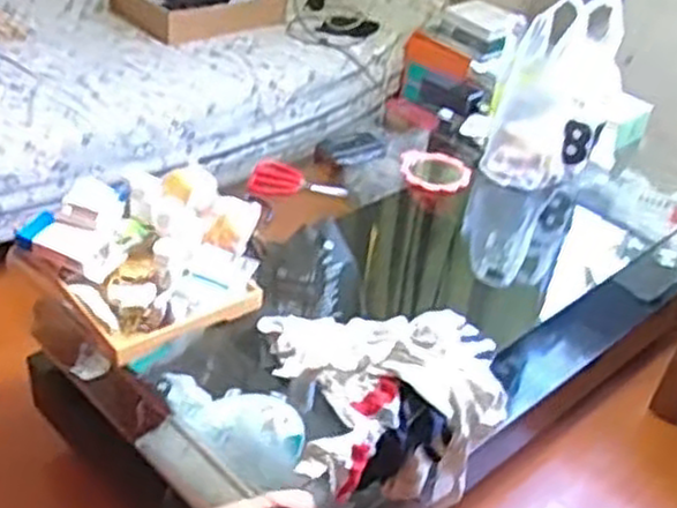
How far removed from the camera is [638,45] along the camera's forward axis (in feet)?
7.20

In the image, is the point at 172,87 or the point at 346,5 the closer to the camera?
the point at 172,87

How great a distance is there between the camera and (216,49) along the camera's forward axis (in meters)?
2.20

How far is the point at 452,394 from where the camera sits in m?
1.07

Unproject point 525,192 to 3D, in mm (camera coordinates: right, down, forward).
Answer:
(354, -116, 1605)

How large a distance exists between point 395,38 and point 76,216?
1409mm

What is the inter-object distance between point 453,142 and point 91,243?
1.01m

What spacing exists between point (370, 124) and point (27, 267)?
4.455 feet

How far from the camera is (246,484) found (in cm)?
110.2

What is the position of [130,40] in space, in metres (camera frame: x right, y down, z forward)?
(-0.535, -0.547, 2.200)

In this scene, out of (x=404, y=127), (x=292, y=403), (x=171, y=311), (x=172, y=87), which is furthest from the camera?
(x=404, y=127)

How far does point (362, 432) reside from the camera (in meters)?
1.02

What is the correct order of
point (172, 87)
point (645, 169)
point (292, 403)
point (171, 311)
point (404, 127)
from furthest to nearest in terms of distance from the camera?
point (404, 127), point (645, 169), point (172, 87), point (292, 403), point (171, 311)

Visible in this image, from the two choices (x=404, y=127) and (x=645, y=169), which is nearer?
(x=645, y=169)

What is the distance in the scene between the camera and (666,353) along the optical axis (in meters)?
1.84

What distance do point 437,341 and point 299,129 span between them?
4.104ft

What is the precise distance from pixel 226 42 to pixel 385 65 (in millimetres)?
455

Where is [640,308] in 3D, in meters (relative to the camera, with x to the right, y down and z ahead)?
(0.626, 0.114, 1.743)

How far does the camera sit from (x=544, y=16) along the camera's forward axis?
1564mm

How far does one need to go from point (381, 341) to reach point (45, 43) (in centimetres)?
143.4

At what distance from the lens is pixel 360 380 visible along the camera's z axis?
1094 mm

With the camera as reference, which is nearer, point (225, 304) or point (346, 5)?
point (225, 304)

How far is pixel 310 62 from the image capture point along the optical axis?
2.25 m
